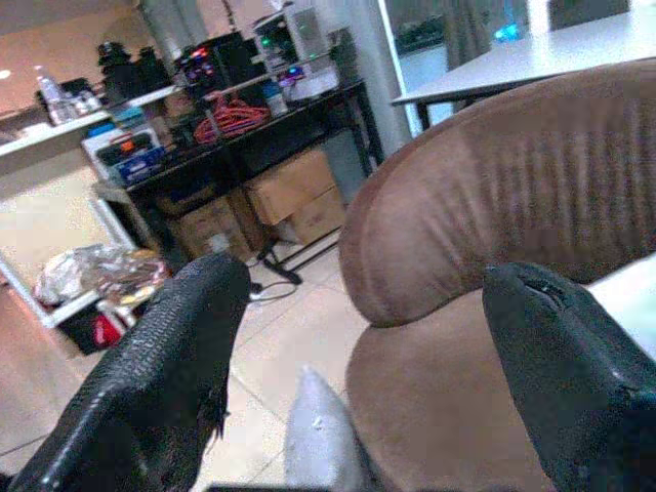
- Could you estimate how far point column 470, row 234 is from the camera?
- about 87.2 cm
- Could you estimate how far point column 640, row 170 is from the camera?
- about 70.0 cm
- Could you estimate how far point column 575, row 378 is from the camera?
- about 6.7 cm
- Could you estimate how far point column 583, row 264 is from the camera?
- about 79.6 cm
